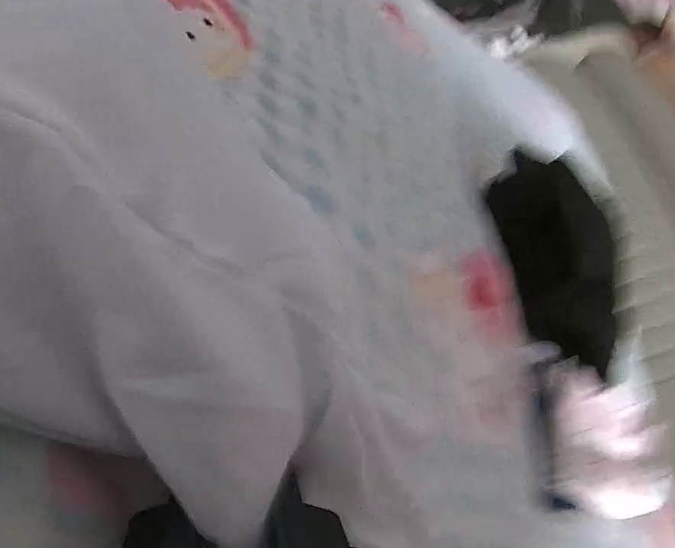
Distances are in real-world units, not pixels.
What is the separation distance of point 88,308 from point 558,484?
40.5 centimetres

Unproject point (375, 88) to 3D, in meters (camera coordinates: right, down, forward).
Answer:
(0.043, -0.180, 0.432)

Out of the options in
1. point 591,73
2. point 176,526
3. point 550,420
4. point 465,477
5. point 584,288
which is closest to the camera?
point 176,526

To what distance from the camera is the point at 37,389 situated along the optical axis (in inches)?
3.16

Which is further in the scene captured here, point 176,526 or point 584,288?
point 584,288

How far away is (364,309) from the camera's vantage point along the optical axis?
0.746ft

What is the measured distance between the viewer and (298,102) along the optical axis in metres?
0.282

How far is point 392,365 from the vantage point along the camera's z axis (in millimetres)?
228

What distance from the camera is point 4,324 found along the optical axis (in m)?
0.078

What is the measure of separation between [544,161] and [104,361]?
21.89 inches

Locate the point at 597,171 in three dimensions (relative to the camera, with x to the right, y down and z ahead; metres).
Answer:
(0.633, -0.263, 0.991)

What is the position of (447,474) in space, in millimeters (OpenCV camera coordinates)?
(62, 101, 227)

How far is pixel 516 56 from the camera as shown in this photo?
1.321 m

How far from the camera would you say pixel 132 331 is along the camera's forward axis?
89 mm

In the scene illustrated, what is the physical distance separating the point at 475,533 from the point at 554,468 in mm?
178

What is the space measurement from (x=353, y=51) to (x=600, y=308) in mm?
386

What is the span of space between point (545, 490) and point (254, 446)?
0.364m

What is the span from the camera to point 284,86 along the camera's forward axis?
280 mm

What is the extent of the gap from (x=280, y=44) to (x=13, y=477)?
316mm

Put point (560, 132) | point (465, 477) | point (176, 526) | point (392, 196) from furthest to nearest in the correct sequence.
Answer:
point (560, 132), point (392, 196), point (465, 477), point (176, 526)

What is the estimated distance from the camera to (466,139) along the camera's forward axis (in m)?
0.655

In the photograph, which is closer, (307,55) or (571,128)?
(307,55)

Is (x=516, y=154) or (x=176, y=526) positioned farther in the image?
(x=516, y=154)
